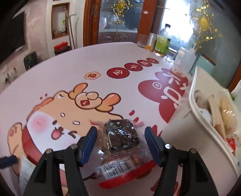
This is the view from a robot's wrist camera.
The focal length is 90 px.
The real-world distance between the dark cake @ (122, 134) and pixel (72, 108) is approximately 9 cm.
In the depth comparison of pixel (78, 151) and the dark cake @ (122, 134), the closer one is pixel (78, 151).
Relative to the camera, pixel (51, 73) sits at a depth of 20 cm.
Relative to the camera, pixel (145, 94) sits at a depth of 18 cm.
